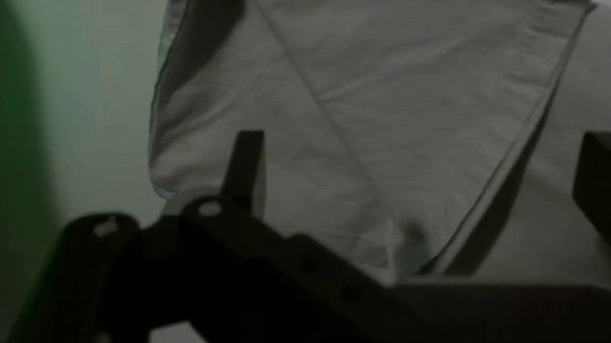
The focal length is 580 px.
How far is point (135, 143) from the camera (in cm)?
37.6
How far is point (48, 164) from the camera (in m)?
0.421
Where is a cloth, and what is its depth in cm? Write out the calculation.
Pixel: (376, 47)
Edges: (159, 57), (533, 131)
Size in the image = √((533 − 159)² + (131 − 57)²) = 381 px
Actual size ≈ 18.3 cm
Distance = focal length × actual size ÷ size in the image = 580 × 18.3 ÷ 381 = 27.9 cm
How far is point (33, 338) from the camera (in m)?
0.082
